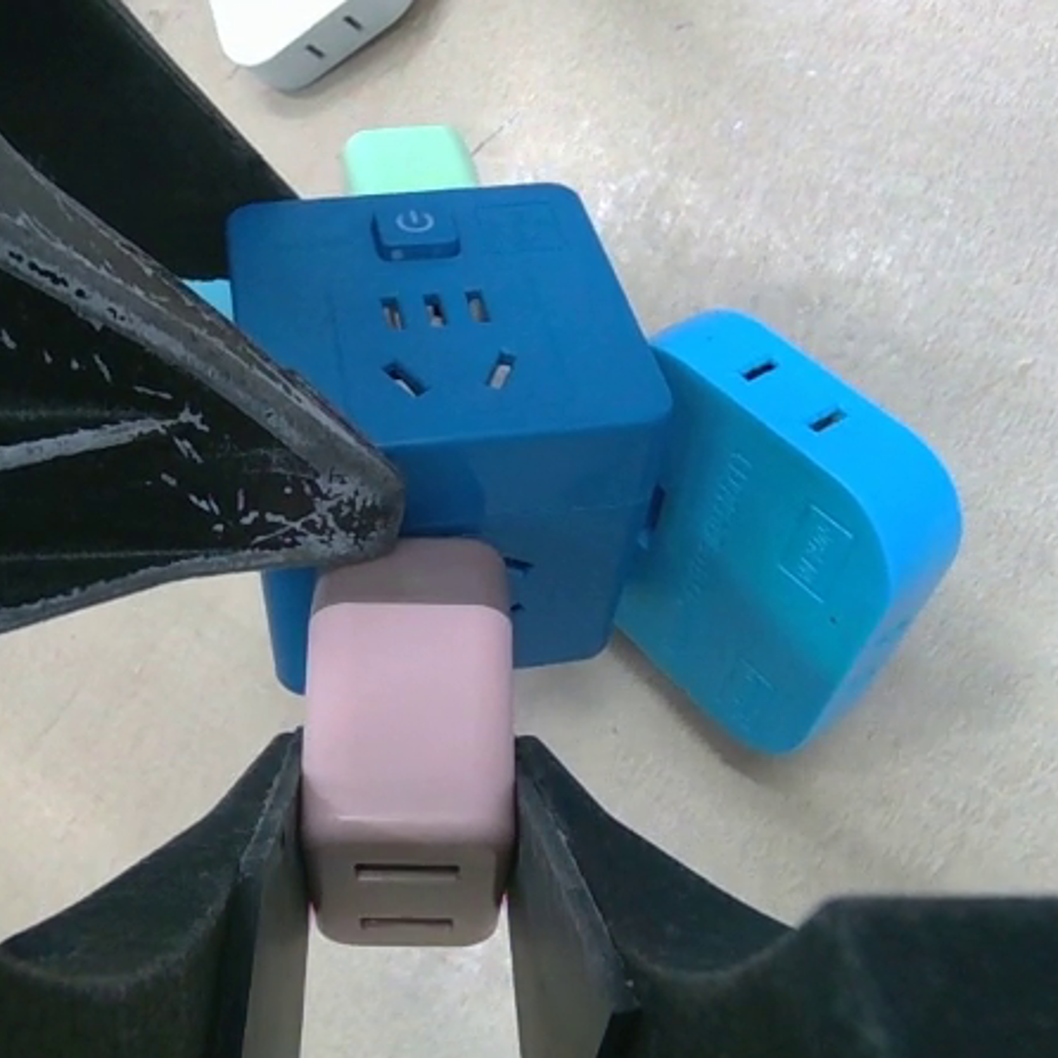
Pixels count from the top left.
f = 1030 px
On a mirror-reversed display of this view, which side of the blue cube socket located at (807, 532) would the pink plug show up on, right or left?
Right.
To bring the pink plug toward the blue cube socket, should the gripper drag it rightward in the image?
Yes.
